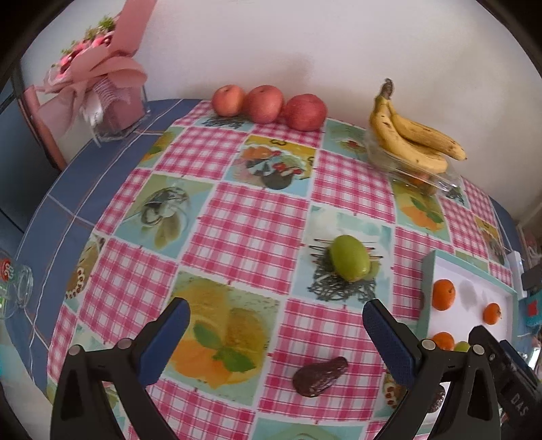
Input: Give me the depth of the dark brown fruit at x=320, y=376.
[a] 70 millimetres
[b] 144 millimetres
Output: [b]
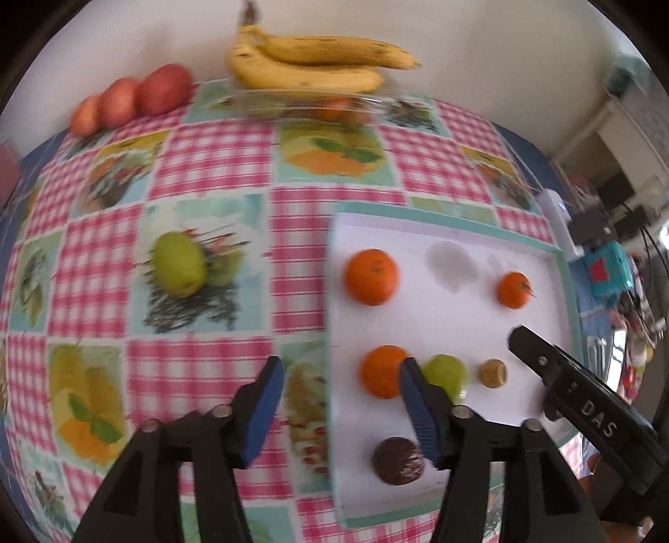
Input: Give me the depth of the green pear at x=445, y=372.
[a] 87 millimetres
[b] 152 millimetres
Output: [b]
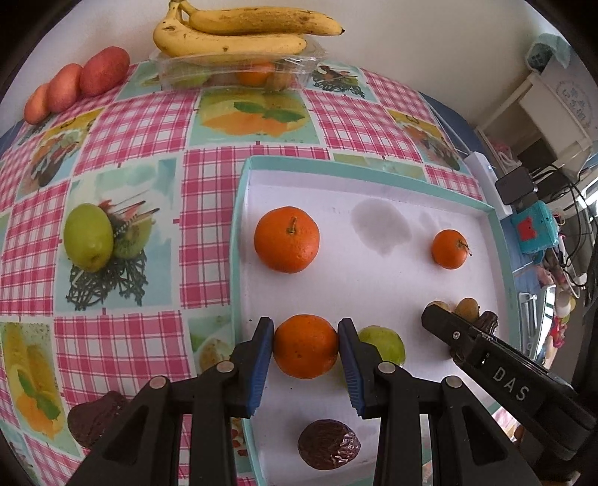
Input: Give me the depth of the white tray at x=373, y=283.
[a] 164 millimetres
[b] 77 millimetres
[c] 113 millimetres
[d] 53 millimetres
Output: [a]
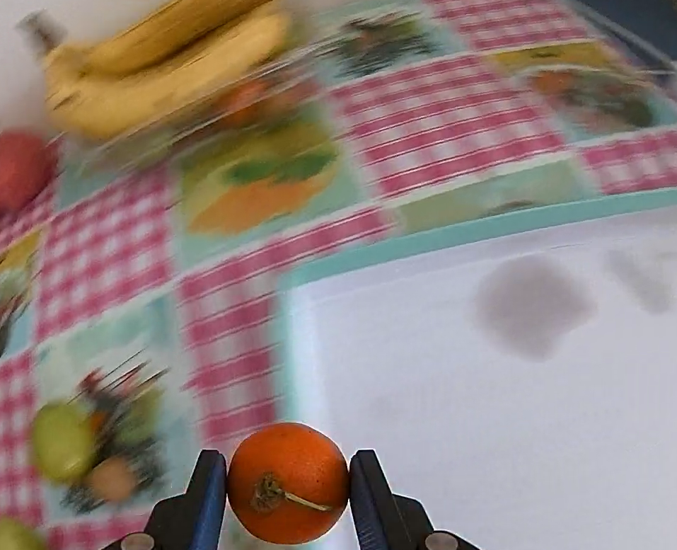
Input: Give me the depth of the white tray at x=498, y=223.
[a] 189 millimetres
[b] 305 millimetres
[c] 491 millimetres
[d] 117 millimetres
Output: [a]
